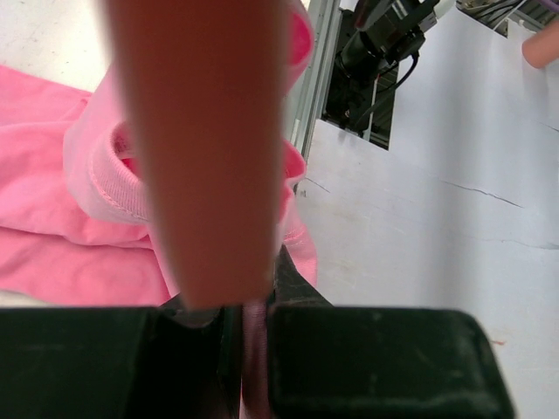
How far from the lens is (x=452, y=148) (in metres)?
0.548

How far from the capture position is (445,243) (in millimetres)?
494

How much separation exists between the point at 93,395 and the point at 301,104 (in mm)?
470

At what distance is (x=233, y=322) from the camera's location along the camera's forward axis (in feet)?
0.256

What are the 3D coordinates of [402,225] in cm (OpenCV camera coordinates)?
(17.9, 1.8, 47.4)

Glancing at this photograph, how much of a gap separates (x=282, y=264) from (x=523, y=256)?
0.586 meters

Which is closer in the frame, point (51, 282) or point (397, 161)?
point (51, 282)

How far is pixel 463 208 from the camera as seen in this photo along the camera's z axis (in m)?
0.524

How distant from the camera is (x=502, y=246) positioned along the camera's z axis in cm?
53.2

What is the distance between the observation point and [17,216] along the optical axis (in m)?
0.310

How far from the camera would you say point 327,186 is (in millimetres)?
448

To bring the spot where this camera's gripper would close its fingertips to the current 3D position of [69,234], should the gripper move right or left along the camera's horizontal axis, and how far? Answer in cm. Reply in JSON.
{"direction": "left", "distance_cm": 18.4}

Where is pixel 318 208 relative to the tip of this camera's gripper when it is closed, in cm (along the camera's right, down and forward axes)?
(6.3, -2.3, 28.5)

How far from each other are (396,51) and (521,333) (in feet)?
1.444

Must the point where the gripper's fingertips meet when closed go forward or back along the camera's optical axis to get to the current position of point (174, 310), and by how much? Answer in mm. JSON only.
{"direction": "back", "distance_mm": 73}

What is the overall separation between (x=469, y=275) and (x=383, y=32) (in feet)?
1.162

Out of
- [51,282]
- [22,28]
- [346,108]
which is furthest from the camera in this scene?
[346,108]

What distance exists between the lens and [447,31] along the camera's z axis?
613mm

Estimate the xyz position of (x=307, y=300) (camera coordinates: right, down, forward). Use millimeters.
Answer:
(9, 22, 85)

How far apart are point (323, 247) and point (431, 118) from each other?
0.304 meters

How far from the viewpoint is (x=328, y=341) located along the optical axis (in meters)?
0.032

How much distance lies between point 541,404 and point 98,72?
2.378ft

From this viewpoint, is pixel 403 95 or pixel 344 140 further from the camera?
pixel 403 95

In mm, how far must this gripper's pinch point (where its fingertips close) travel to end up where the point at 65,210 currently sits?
254

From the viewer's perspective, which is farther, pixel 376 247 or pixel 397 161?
pixel 397 161

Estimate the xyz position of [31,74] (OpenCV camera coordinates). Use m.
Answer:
(-0.255, -0.146, 0.359)

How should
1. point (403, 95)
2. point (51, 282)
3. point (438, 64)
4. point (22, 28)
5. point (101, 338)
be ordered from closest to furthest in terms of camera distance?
point (101, 338)
point (51, 282)
point (22, 28)
point (403, 95)
point (438, 64)
